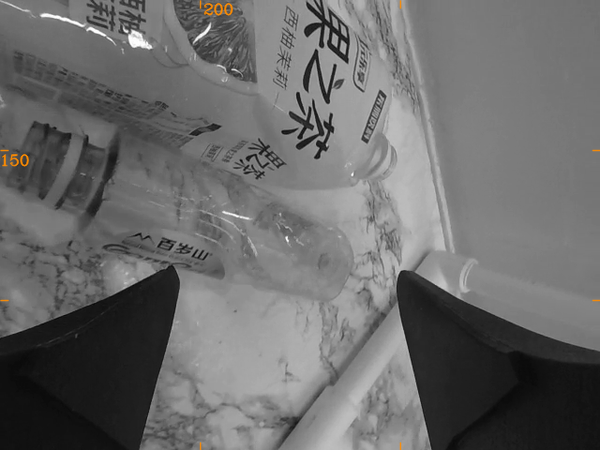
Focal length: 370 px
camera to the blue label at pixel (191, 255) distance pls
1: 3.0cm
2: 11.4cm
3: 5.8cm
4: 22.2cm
4
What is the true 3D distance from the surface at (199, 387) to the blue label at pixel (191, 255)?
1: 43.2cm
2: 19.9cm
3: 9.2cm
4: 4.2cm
3
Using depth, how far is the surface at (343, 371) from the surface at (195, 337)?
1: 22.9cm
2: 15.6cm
2
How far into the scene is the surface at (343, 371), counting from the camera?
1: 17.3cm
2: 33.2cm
2
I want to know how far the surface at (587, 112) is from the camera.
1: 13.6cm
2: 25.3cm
2
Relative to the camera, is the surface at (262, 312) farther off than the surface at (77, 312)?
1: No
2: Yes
2
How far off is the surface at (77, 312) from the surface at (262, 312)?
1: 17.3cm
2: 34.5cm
1
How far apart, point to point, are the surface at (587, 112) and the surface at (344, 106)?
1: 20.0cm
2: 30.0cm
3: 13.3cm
1
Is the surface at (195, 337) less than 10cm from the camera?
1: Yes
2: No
2
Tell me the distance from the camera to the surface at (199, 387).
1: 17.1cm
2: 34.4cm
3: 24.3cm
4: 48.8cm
3
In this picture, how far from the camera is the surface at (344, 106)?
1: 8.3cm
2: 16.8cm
2
